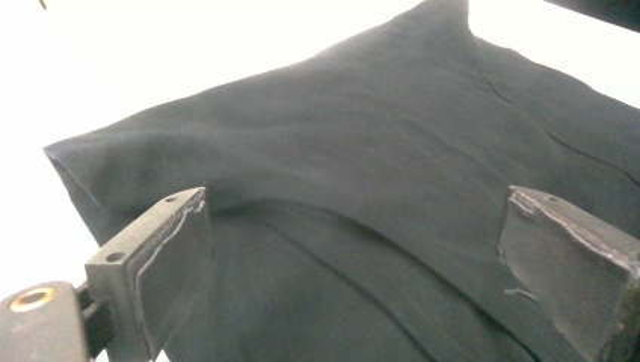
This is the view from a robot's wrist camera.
Measured from the camera, point x=290, y=322 is 5 inches away.
In camera coordinates, point x=323, y=291 has a depth of 6 inches.
The distance of point x=323, y=291 from point x=142, y=157 is about 4 inches.
